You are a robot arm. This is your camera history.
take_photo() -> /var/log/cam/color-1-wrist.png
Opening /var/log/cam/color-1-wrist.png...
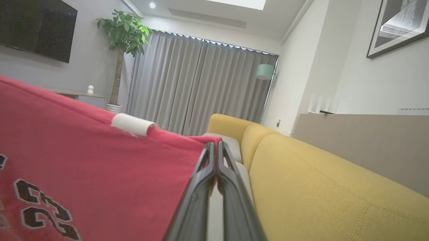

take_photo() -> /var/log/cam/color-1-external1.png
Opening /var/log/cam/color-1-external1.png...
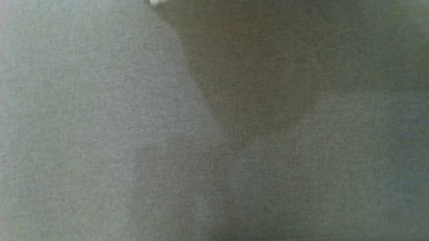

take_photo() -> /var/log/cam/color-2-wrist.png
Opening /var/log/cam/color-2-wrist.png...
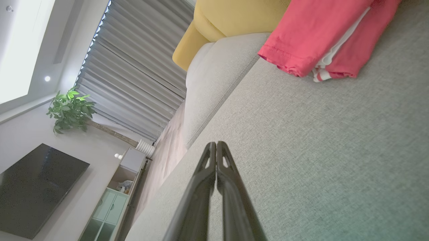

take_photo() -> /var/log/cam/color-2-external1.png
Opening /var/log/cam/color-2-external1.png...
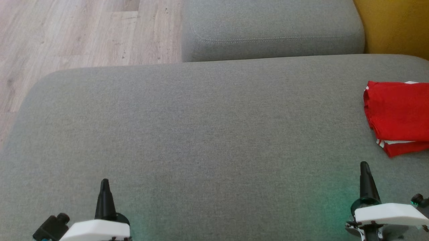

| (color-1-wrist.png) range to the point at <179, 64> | 346 centimeters. |
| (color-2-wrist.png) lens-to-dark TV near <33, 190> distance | 184 centimeters. |
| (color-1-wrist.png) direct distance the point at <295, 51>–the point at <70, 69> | 308 centimeters. |
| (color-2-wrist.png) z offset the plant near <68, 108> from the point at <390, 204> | 261 centimeters. |
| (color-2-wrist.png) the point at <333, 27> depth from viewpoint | 17 centimeters. |
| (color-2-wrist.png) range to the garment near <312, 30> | 20 centimeters. |
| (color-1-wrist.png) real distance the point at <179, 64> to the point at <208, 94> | 88 centimeters. |
